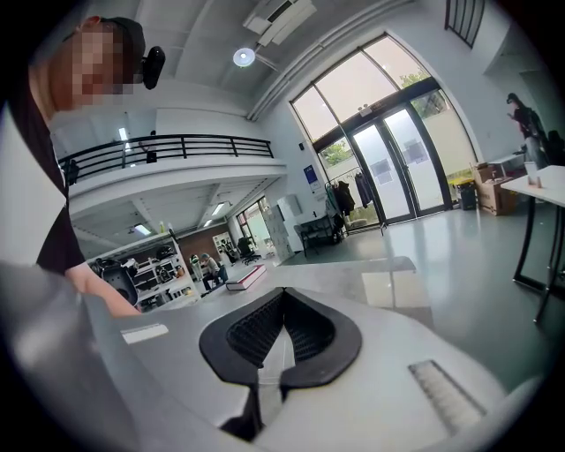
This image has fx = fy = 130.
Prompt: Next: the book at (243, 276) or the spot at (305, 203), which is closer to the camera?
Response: book at (243, 276)

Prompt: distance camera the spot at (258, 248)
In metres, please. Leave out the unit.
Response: 5.61

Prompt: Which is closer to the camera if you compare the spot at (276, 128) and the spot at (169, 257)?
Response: spot at (169, 257)

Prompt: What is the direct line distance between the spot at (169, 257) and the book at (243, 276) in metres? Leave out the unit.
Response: 1.90

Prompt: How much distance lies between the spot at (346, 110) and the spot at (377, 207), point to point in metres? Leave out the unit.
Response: 2.47

